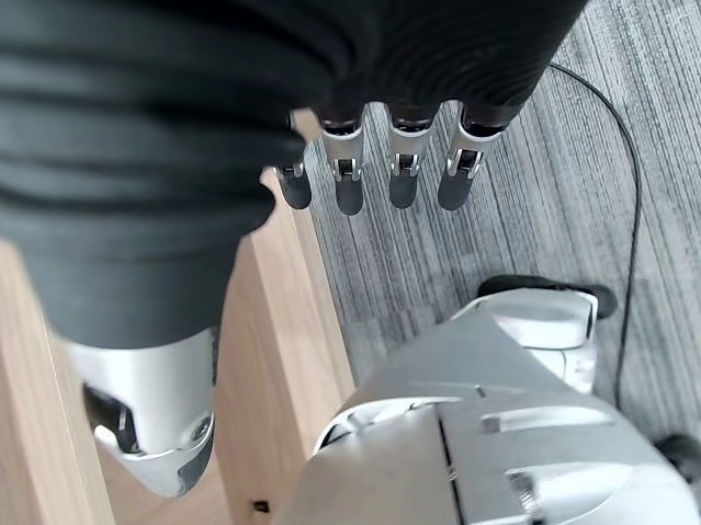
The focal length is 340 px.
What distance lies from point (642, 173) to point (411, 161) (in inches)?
19.56

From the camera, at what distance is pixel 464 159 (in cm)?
15.8

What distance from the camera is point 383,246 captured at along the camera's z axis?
0.650 metres

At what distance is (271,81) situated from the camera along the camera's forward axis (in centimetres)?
5.2

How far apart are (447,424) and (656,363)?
55.0cm

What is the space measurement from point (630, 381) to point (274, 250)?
1.986ft

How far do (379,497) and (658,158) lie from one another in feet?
1.992

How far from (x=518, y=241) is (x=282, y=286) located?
416 millimetres

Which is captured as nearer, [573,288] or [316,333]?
[573,288]

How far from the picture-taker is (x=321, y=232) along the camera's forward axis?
700mm

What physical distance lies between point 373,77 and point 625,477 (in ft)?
0.425

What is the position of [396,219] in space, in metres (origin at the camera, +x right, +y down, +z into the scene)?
(0.084, -0.078, 0.639)

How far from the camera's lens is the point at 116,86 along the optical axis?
0.132 feet

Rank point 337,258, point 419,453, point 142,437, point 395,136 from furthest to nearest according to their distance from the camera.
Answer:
point 337,258
point 395,136
point 419,453
point 142,437

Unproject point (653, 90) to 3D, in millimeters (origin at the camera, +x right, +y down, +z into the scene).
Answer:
(413, -235, 492)

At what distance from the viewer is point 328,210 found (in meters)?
0.693

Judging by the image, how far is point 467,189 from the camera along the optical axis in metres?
0.170

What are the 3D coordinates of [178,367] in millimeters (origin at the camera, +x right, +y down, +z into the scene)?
(-37, 22, 70)

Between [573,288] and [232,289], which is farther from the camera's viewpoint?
[232,289]

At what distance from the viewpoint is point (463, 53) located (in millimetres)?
72

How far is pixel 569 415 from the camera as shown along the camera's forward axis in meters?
0.121

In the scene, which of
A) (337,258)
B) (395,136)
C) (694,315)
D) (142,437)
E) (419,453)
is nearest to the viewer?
(142,437)

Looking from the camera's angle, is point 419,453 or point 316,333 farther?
point 316,333
